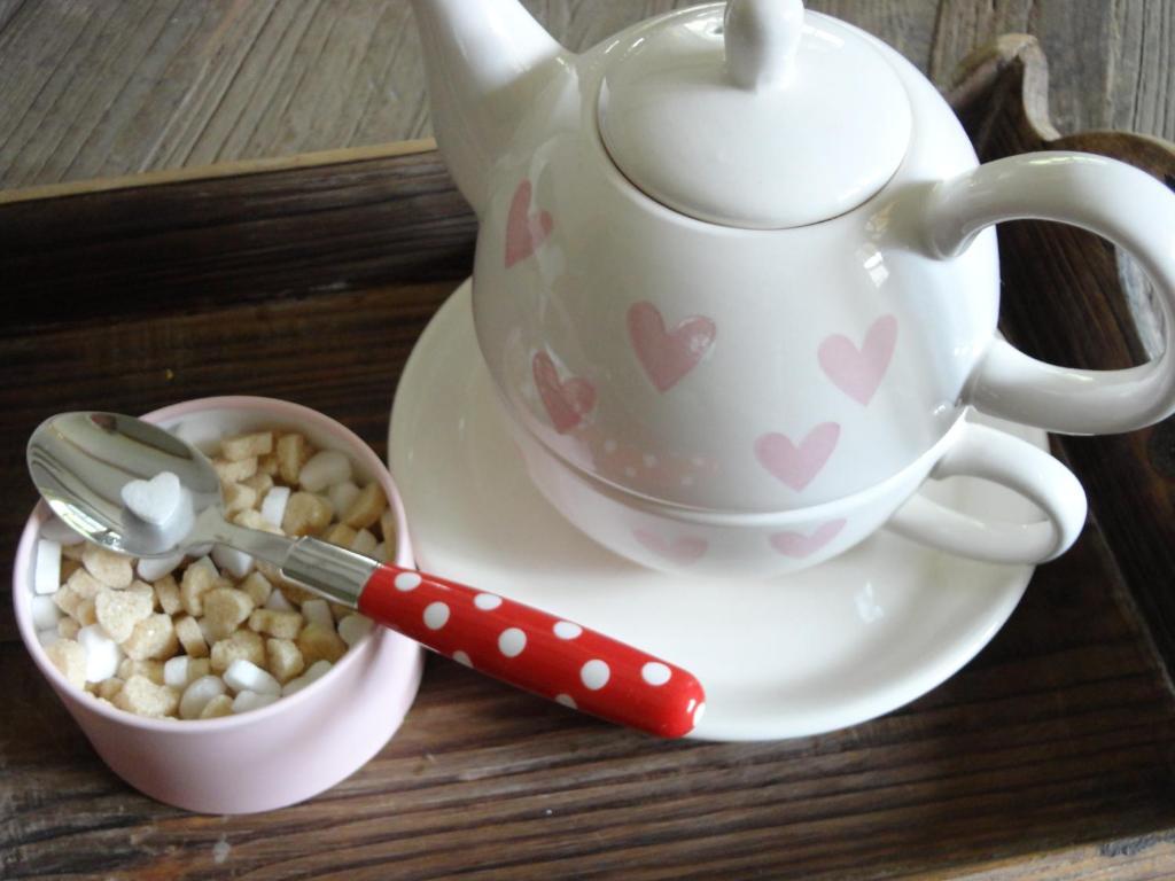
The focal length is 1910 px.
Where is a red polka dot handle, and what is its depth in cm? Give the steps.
Position in the image: (537, 652)
Opposite edges: (365, 586), (699, 714)
Size in the image = √((699 − 365)² + (714 − 586)²) = 358 px
Physical size ≈ 7.4 cm
Distance from the camera = focal length × physical size / size in the image = 1910 × 7.4 / 358 = 39.5 cm
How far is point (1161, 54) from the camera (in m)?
0.561
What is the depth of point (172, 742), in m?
0.393
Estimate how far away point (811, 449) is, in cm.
36.8
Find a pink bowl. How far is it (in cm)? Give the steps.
Position in the image: (278, 729)
Opposite edges: (235, 813), (281, 400)
Size in the image = √((281 − 235)² + (813 − 400)²) = 416 px
Physical size ≈ 8.9 cm
Distance from the camera = focal length × physical size / size in the image = 1910 × 8.9 / 416 = 40.9 cm
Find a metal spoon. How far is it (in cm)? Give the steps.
Position in the image: (352, 577)
Opposite edges: (29, 445), (695, 718)
Size in the image = √((695 − 29)² + (718 − 445)²) = 720 px
Physical size ≈ 15.3 cm
Distance from the camera = focal length × physical size / size in the image = 1910 × 15.3 / 720 = 40.6 cm
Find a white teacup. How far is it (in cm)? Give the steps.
Position in the image: (835, 517)
Opposite edges: (573, 522), (1084, 503)
Size in the image = √((1084 − 573)² + (522 − 503)²) = 511 px
Physical size ≈ 10.8 cm
Distance from the camera = focal length × physical size / size in the image = 1910 × 10.8 / 511 = 40.4 cm
